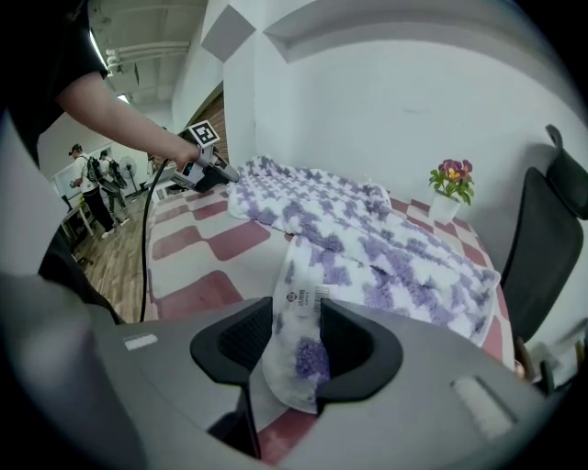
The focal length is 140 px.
Query: Find the distance between the spot at pixel 320,157 and the spot at pixel 170,209. In inches, please. A rough figure will do. Don't use digits.
Result: twenty-five inches
Query: What is the depth value of the spot at pixel 288,341 in inches? A rough figure will do. Don't use digits.
Result: four inches
Query: Tell me the distance between the camera and the spot at pixel 170,209. In inches, please. A rough figure will do. Don't use digits.
Result: eleven inches
